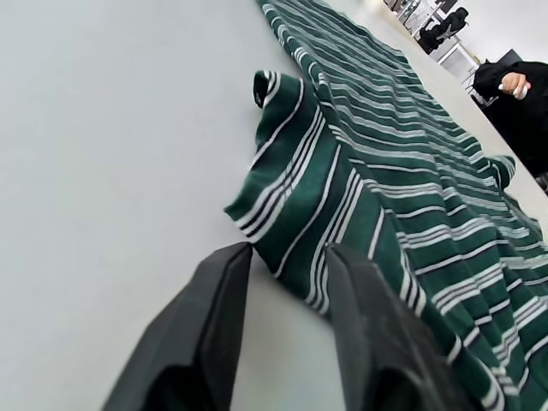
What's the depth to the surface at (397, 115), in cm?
26.8 cm
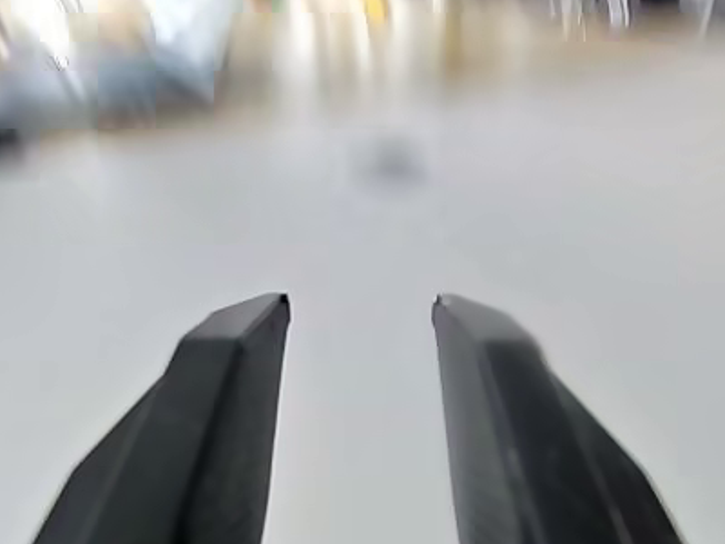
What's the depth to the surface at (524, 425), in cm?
6.4 cm
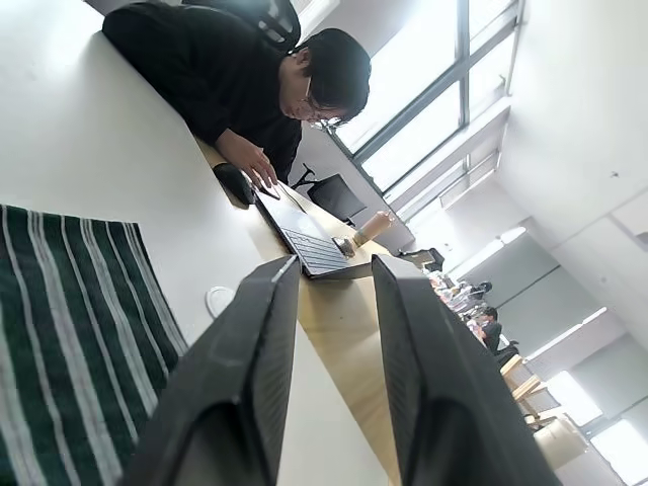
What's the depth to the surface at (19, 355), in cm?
17.4 cm
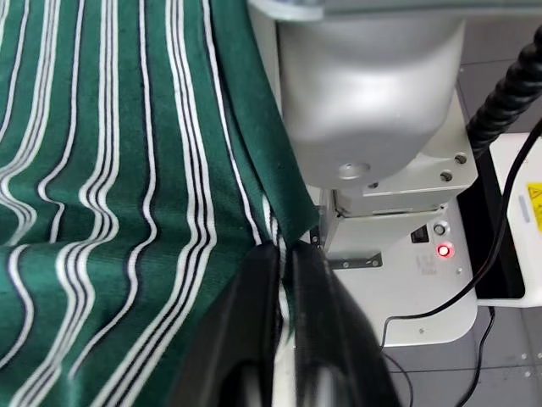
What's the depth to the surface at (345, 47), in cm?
11.0 cm
